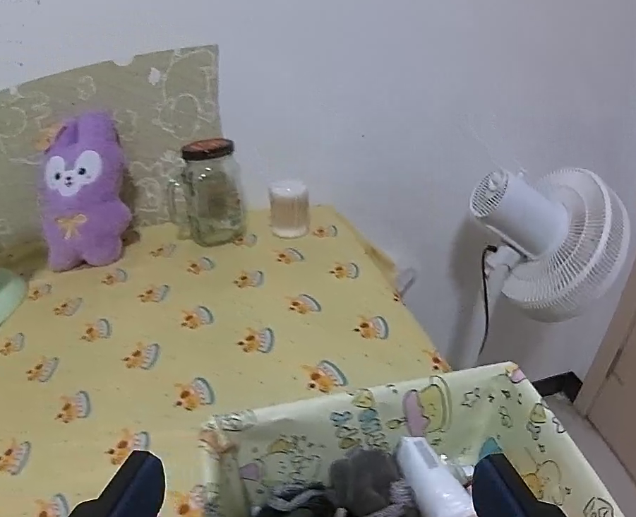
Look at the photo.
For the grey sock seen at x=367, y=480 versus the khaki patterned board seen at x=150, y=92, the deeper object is the khaki patterned board.
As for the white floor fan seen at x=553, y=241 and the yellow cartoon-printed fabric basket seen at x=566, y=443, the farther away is the white floor fan.
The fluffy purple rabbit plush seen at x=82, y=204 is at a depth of 537 mm.
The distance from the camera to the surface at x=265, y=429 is 219 mm.
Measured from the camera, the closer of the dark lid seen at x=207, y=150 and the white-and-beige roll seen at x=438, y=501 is the white-and-beige roll.
